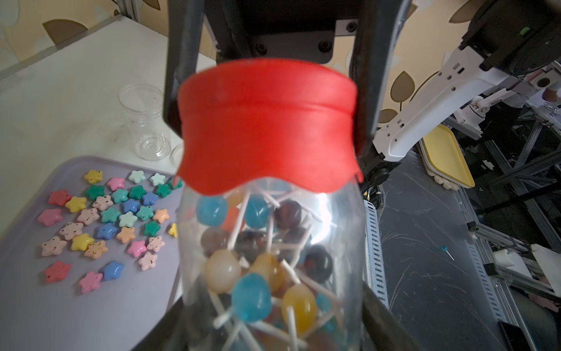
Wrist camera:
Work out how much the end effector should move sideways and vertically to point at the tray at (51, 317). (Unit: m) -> 0.28 m left; 0.16 m down.
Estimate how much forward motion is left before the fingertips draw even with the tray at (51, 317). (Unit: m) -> 0.08 m.
